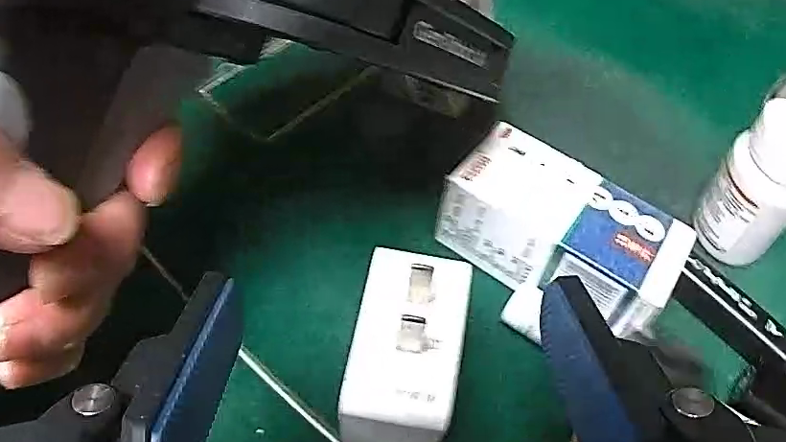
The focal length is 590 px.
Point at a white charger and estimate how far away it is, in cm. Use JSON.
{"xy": [409, 329], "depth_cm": 12.2}
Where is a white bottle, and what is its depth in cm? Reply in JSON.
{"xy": [761, 186], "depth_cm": 16.9}
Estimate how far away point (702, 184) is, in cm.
21.6
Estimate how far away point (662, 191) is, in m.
0.214
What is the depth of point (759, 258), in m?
0.195
